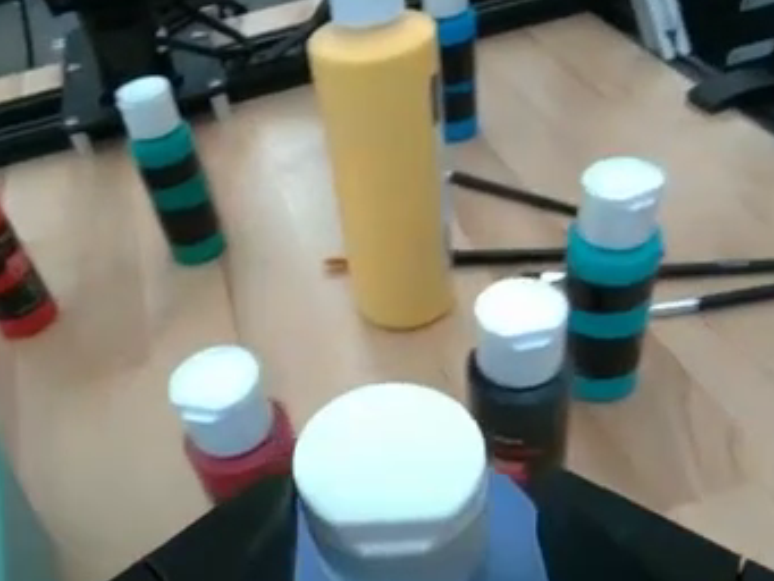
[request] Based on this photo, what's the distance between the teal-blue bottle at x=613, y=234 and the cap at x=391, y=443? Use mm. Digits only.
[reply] 185
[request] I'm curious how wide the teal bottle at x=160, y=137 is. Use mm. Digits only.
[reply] 31
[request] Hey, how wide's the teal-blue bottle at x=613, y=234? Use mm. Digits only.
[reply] 31
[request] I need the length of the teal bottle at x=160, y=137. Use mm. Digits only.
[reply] 100
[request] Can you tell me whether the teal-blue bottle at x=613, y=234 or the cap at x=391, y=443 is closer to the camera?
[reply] cap
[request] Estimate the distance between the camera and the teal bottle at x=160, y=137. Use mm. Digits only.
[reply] 373
